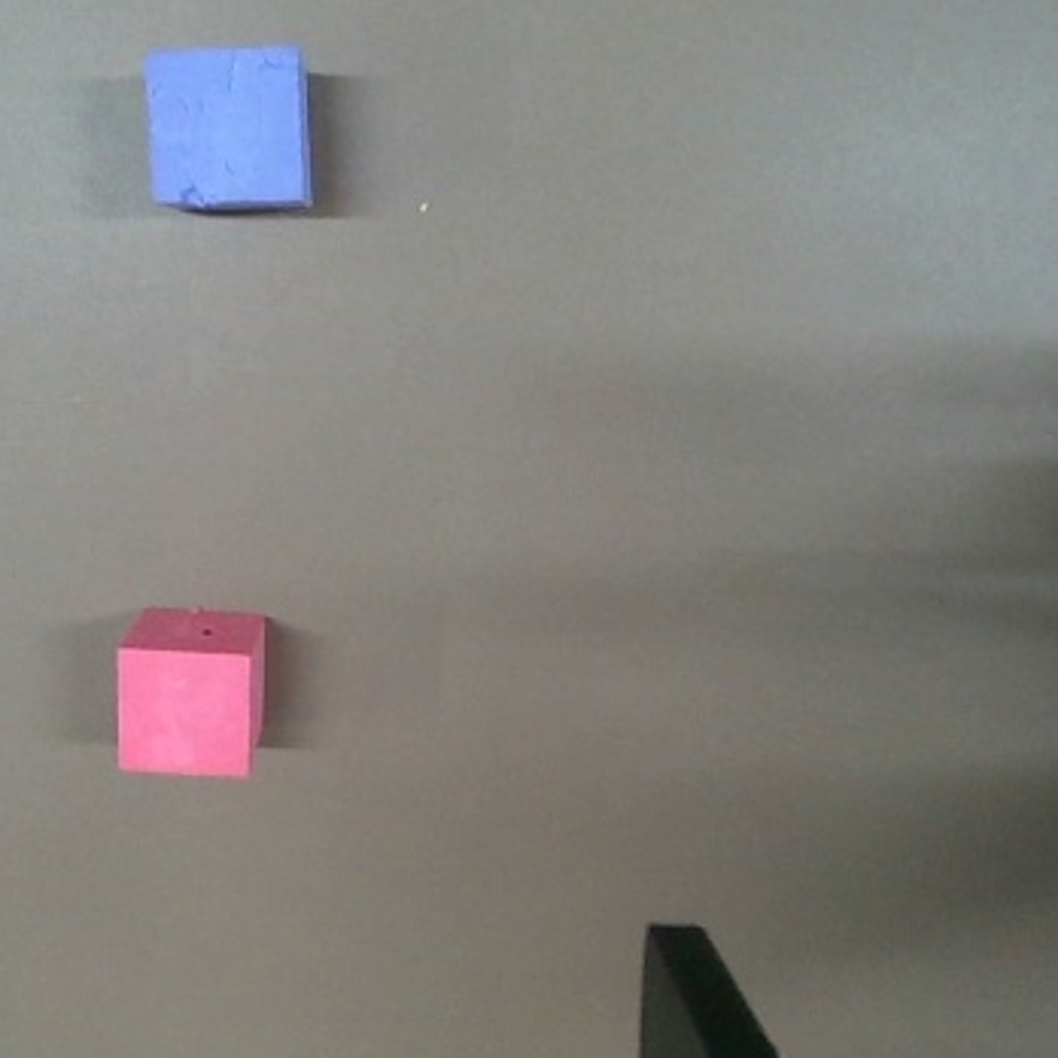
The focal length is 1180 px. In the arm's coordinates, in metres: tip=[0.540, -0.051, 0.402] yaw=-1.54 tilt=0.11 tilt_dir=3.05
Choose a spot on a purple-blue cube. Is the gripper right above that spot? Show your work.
Purple-blue cube: at (223, 107)
Spot straight below the gripper: (361, 507)
Gap right in the picture: about -0.050 m
Gap up in the picture: about 0.173 m
Picture right, in the arm's axes = (cos(yaw), sin(yaw)) = (cos(-1.54), sin(-1.54)) = (0.031, -1.000)
Picture up, in the arm's axes = (-sin(yaw), cos(yaw)) = (1.000, 0.031)
Move = gap right * picture right + gap up * picture up = -0.050 * (0.031, -1.000) + 0.173 * (1.000, 0.031) = (0.171, 0.055) m
New position = tip + move = (0.540, -0.051) + (0.171, 0.055) = (0.711, 0.004) m
Distance to move = sqrt(0.171^2 + 0.055^2) = 0.180 m
Lined up (within 0.02 m)? 0.180 >= 0.02, so no
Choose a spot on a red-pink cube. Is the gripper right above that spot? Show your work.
Red-pink cube: at (190, 661)
Spot straight below the gripper: (361, 507)
Gap right in the picture: about -0.076 m
Gap up in the picture: about -0.059 m
Picture right, in the arm's axes = (cos(yaw), sin(yaw)) = (cos(-1.54), sin(-1.54)) = (0.031, -1.000)
Picture up, in the arm's axes = (-sin(yaw), cos(yaw)) = (1.000, 0.031)
Move = gap right * picture right + gap up * picture up = -0.076 * (0.031, -1.000) + (-0.059) * (1.000, 0.031) = (-0.061, 0.074) m
New position = tip + move = (0.540, -0.051) + (-0.061, 0.074) = (0.479, 0.023) m
Distance to move = sqrt((-0.061)^2 + 0.074^2) = 0.096 m
Lined up (within 0.02 m)? 0.096 >= 0.02, so no
